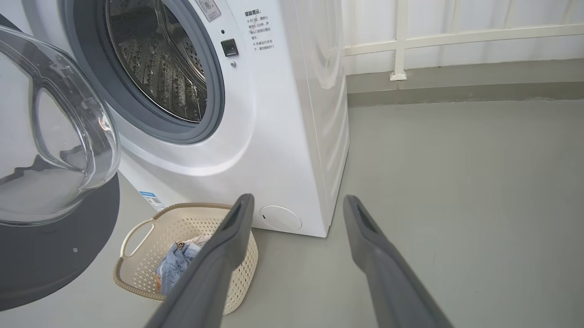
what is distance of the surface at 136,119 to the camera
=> 490 millimetres or so.
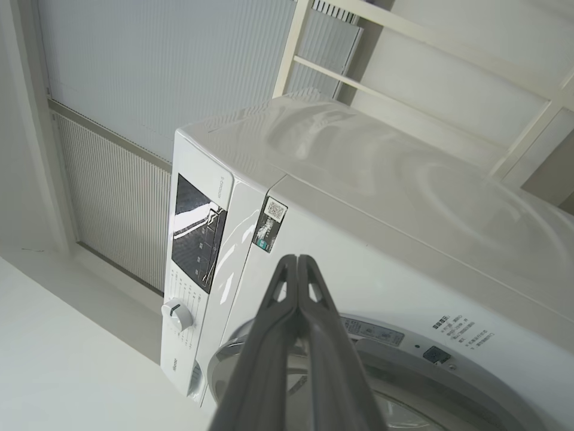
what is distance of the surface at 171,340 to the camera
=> 556 millimetres or so.
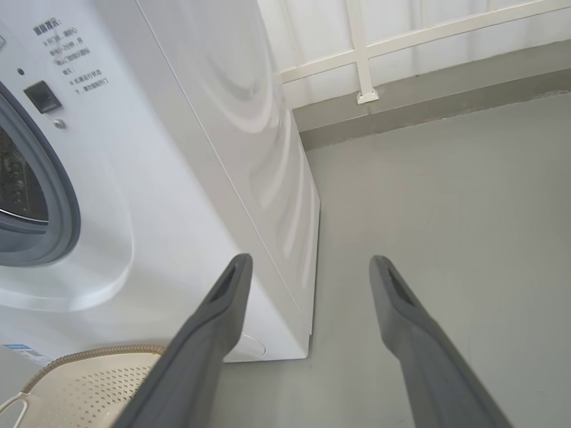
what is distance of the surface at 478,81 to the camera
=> 846 millimetres or so.
